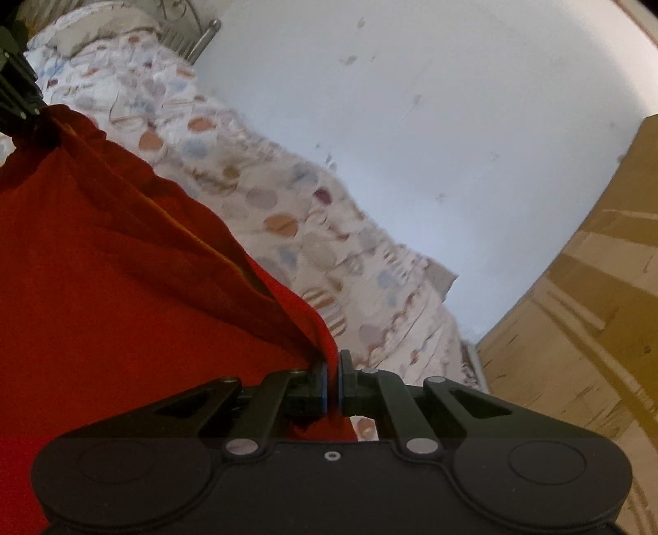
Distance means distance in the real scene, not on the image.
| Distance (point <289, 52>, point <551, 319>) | 1.8 m |
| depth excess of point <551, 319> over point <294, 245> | 0.5 m |
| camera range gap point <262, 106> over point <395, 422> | 1.3 m |
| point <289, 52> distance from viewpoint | 1.3 m |
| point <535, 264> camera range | 1.2 m |
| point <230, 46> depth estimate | 1.3 m |
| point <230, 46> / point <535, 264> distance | 2.0 m |
